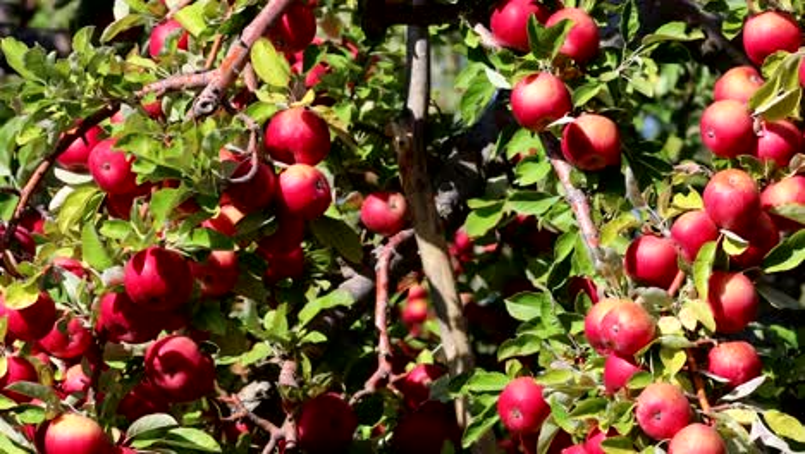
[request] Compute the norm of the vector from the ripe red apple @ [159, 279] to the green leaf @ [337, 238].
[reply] 0.30 metres
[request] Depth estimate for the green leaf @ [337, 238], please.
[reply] 2.42 metres
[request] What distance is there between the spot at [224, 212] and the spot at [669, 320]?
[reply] 0.47 metres
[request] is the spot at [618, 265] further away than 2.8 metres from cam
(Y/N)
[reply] N
